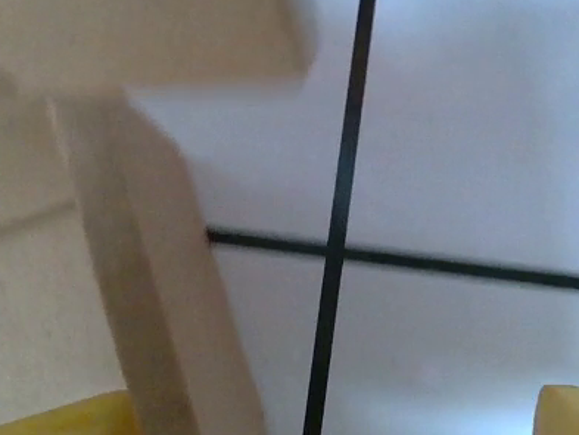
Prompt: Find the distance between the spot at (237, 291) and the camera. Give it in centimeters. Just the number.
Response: 13

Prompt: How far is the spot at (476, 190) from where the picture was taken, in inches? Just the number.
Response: 5

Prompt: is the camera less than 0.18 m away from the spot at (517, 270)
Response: yes

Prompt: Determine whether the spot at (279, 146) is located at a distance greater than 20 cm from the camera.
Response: no

